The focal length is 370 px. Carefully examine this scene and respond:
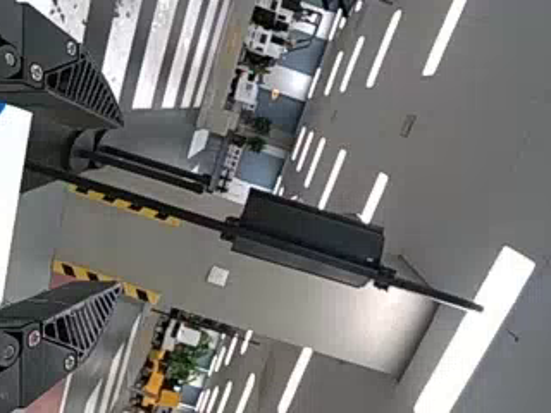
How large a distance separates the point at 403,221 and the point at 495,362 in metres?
1.75

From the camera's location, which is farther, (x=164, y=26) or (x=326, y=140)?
(x=326, y=140)

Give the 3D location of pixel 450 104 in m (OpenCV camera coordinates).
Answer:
(1.593, -0.942, 3.523)

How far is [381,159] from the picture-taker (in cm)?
478.5

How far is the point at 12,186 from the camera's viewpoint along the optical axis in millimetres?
593

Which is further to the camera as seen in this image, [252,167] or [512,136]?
[252,167]

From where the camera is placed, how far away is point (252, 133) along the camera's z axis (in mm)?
11511

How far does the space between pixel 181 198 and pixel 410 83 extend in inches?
132.49

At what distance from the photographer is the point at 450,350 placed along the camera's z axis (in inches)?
94.22

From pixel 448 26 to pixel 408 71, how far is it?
852mm

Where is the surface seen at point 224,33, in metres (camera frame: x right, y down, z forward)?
(-0.869, -2.932, 6.224)

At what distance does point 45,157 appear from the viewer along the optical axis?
203.0 centimetres

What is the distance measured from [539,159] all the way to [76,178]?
2.50m

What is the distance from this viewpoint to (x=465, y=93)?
331.1cm

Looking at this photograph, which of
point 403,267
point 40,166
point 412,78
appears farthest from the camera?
point 412,78

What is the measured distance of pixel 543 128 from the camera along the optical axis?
2294 millimetres

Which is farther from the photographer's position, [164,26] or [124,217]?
[164,26]

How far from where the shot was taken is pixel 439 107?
3.70 meters

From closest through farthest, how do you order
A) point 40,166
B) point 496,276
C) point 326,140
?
1. point 40,166
2. point 496,276
3. point 326,140

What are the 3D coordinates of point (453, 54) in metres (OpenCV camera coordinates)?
(1.755, -1.513, 3.798)

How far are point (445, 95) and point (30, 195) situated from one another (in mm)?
3591

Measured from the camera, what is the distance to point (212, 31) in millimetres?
5242

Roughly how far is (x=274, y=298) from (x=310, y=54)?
10.00 meters
